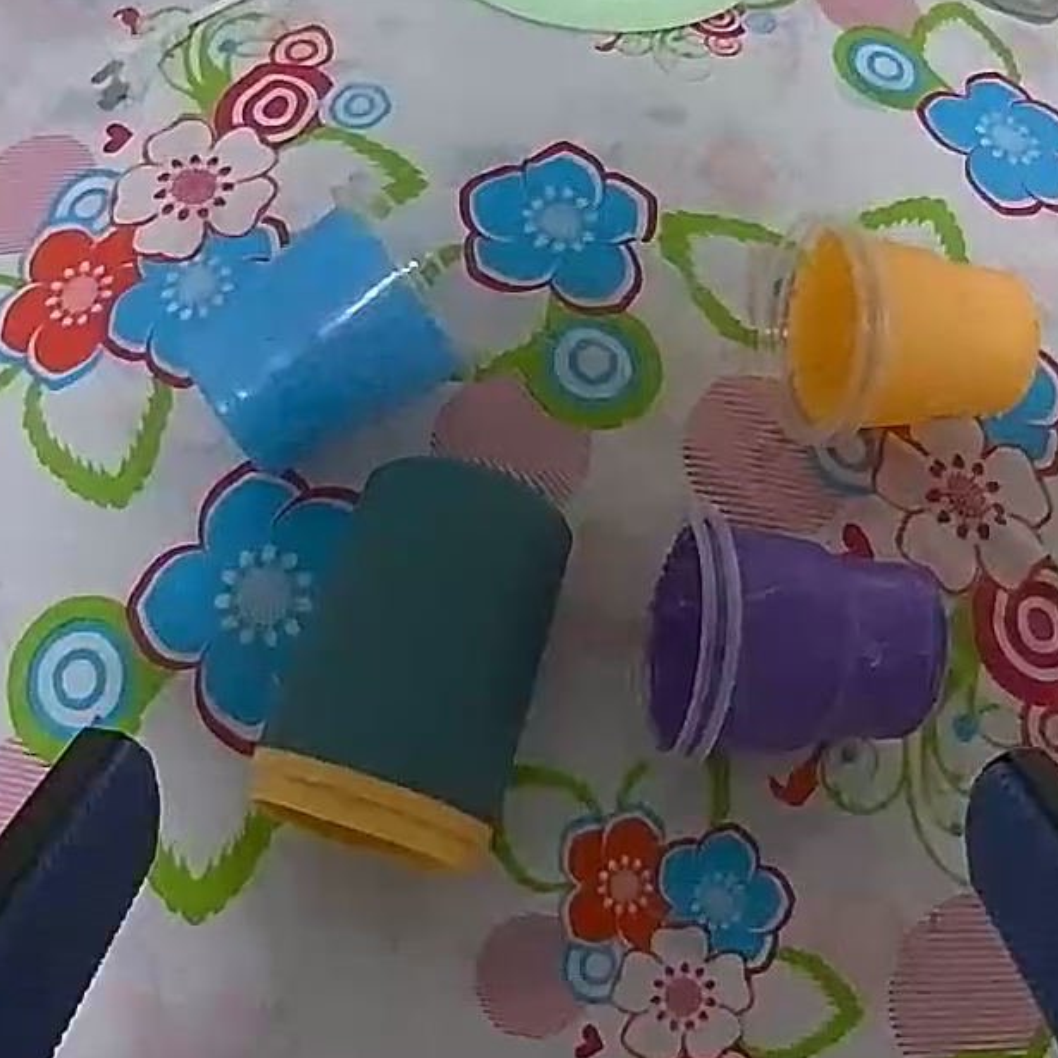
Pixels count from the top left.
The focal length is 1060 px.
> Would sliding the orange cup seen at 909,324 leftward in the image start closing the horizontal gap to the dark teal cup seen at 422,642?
yes
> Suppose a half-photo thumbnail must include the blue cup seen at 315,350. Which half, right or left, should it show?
left
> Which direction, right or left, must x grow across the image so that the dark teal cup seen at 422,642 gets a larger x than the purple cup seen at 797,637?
left
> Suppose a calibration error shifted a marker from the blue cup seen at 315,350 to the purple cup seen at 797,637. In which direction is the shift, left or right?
right
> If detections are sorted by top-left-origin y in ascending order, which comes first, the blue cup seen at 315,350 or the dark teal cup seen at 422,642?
the blue cup
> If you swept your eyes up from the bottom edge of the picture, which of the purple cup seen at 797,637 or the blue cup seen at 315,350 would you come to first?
the purple cup
